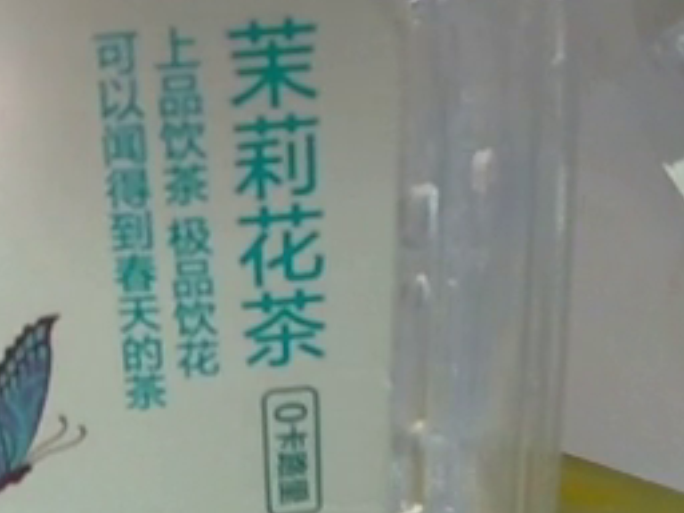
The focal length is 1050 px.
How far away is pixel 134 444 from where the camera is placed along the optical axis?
0.07m

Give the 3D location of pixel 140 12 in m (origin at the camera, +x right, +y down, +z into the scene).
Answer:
(-0.013, -0.016, 0.066)

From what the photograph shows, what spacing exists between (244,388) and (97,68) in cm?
2.4

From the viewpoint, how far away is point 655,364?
303mm

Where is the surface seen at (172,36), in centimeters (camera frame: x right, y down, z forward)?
(-1.1, -1.4, 6.6)

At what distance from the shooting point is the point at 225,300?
72 mm

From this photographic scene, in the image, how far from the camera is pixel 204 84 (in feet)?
0.22

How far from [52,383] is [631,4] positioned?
27.4cm

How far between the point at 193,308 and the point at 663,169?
10.14 inches

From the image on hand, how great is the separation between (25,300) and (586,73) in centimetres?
26.4

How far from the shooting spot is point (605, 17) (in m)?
0.31

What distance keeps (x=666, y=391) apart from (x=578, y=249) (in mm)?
42

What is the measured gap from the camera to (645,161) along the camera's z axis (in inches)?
12.14

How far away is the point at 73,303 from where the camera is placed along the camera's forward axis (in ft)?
0.23

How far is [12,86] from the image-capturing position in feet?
0.21

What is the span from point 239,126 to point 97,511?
2.8 centimetres

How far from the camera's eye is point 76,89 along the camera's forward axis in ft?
0.21

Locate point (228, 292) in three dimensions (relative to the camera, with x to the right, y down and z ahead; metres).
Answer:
(-0.008, 0.002, 0.071)
